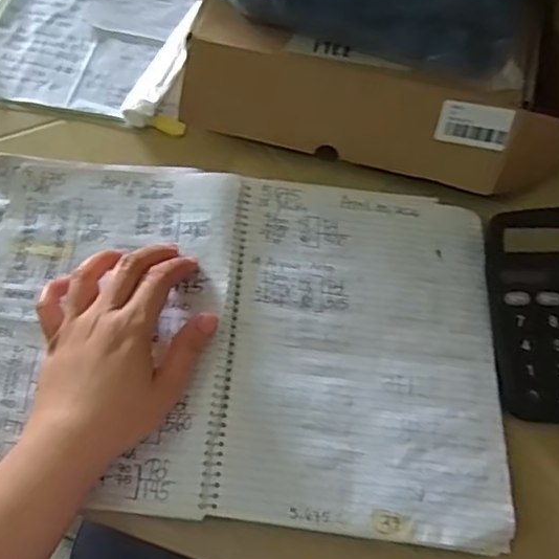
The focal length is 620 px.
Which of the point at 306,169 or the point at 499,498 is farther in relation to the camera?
the point at 306,169

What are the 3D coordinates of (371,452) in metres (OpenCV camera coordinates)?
(0.057, 0.110, 0.402)

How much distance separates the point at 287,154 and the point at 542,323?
236mm

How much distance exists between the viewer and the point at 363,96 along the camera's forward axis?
1.619ft

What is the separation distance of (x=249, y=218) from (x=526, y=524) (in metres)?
0.269

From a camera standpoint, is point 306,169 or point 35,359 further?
point 306,169

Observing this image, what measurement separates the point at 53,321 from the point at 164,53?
0.273 meters

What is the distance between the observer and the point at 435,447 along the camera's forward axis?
40.8 cm

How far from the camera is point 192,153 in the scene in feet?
1.749

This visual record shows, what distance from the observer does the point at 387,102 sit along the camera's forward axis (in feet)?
1.612

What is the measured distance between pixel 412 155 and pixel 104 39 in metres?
0.309

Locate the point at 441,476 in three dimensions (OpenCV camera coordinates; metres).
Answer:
(0.098, 0.122, 0.399)

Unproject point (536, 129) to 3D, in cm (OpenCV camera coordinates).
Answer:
(18.9, -11.2, 48.7)

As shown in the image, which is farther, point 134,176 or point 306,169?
point 306,169

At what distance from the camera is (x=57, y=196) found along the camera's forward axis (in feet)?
1.557

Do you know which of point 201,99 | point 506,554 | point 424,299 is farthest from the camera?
point 201,99

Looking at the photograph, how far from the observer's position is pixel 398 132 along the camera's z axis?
49.8 centimetres

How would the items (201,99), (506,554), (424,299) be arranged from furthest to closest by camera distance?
(201,99), (424,299), (506,554)

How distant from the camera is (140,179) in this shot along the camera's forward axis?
47.7 cm

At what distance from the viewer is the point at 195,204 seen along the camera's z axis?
0.463 metres

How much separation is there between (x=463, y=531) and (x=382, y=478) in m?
0.053

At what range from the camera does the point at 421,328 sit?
0.445 m

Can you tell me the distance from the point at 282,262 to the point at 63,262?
16.5cm
